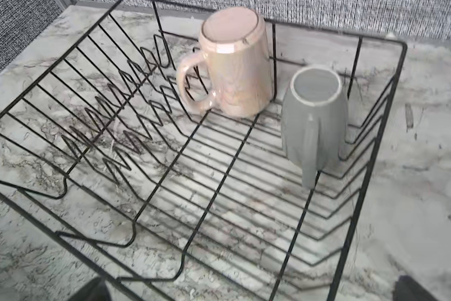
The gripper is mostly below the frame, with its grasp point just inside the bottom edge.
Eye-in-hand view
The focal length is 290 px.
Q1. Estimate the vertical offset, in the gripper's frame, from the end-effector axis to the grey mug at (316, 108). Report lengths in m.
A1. down: 0.021

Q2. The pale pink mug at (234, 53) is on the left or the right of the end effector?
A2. left

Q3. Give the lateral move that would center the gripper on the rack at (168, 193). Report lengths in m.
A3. left: 0.110

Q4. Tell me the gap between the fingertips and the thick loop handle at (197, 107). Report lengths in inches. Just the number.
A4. 12.8

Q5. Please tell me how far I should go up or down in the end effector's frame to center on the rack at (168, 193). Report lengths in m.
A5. down: 0.166

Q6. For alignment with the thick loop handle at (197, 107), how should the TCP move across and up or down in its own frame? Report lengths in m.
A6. left: 0.069 and down: 0.064

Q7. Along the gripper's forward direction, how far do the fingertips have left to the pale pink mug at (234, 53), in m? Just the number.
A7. 0.271

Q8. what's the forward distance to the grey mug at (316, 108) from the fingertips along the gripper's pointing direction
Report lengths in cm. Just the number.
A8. 20.0

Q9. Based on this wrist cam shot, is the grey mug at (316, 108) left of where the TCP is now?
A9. nope

